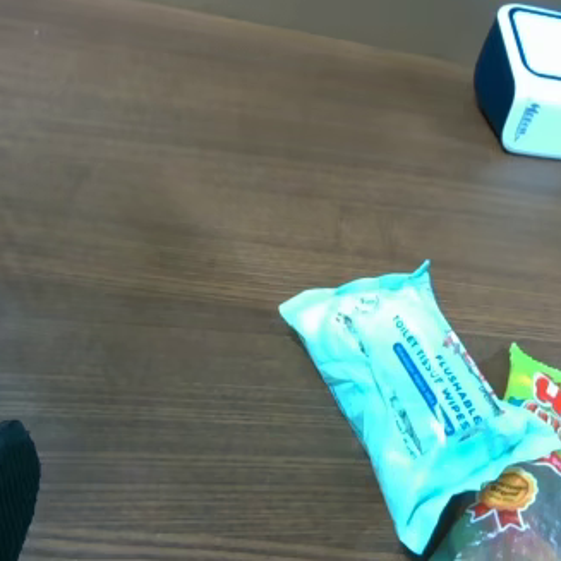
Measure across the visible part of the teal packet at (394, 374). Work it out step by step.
True size ≈ 11.1 cm
Edge pixels: (331, 289), (478, 487)
Size in pixels = √((478 - 331)² + (487 - 289)²) = 247 px
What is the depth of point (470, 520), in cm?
21.5
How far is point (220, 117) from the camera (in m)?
0.43
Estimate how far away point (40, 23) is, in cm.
48.0
